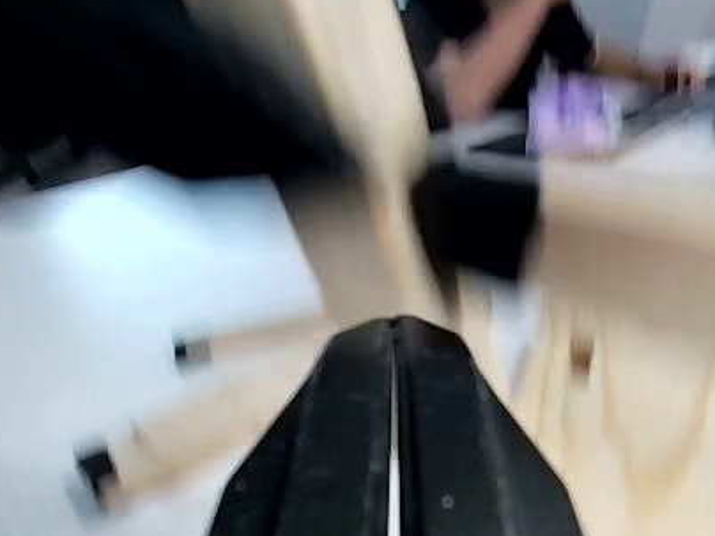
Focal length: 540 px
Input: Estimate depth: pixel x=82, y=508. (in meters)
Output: 0.207 m.
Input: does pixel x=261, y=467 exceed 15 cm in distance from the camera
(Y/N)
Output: N.
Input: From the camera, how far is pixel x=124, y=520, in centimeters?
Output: 19.9 cm.
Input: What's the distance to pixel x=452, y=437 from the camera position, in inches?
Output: 2.5 in.
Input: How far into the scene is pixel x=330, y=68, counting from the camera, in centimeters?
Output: 9.7 cm.
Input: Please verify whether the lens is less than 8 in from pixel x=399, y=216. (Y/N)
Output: Y.
